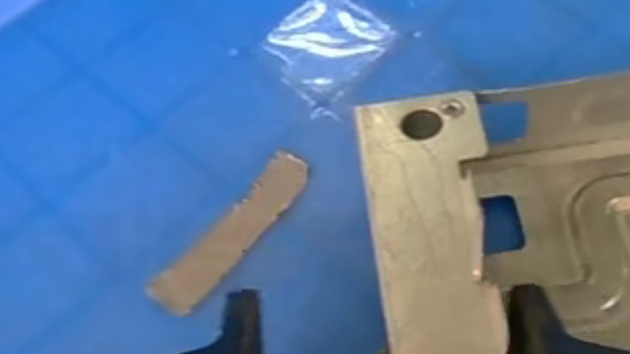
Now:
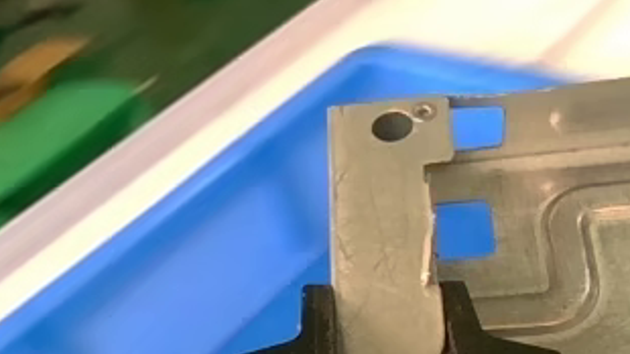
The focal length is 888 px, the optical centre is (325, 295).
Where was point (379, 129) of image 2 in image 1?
moved
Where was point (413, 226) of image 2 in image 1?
moved
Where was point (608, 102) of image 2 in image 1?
moved
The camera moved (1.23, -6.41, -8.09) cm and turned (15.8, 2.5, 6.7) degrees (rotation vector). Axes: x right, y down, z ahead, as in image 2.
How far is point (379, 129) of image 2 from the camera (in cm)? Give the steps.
Same point in image 1: it moved, so can't triangulate
Depth by eye ≈ 18.4 cm
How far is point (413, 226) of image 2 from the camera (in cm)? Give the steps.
Same point in image 1: it moved, so can't triangulate
Depth by eye ≈ 16.9 cm
